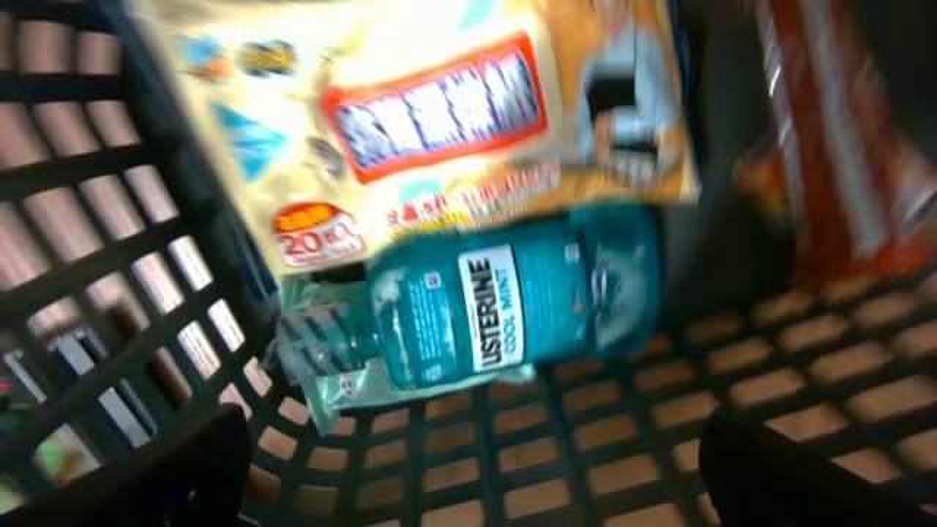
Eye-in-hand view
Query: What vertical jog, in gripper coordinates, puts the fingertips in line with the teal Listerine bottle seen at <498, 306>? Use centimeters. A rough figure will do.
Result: 4 centimeters down
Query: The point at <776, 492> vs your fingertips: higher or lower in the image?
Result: lower
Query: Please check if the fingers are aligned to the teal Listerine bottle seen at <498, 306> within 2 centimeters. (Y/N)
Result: N
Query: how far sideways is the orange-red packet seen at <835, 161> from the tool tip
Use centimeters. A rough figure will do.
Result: 17 centimeters to the right
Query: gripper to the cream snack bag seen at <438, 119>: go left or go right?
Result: left
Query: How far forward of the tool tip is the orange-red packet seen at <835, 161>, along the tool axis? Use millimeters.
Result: 145 millimeters
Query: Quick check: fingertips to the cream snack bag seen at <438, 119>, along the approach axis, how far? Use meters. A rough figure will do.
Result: 0.13 meters
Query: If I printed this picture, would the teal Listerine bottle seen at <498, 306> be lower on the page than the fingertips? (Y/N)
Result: N
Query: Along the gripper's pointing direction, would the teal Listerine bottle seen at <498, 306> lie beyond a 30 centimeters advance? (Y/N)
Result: N
